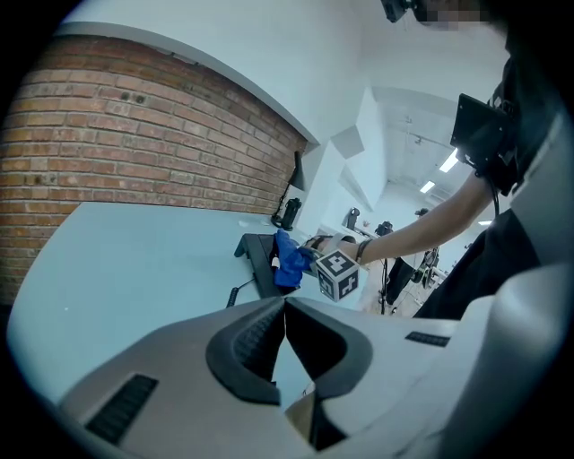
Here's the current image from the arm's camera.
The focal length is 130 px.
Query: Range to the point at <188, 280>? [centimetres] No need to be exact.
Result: 26
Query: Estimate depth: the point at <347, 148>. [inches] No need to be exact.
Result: 41
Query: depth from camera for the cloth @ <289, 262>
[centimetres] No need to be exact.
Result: 34
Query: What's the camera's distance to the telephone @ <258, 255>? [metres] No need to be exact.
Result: 0.35
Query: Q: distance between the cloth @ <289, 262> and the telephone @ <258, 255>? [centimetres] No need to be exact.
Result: 8
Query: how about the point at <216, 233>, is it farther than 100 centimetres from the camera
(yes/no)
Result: no
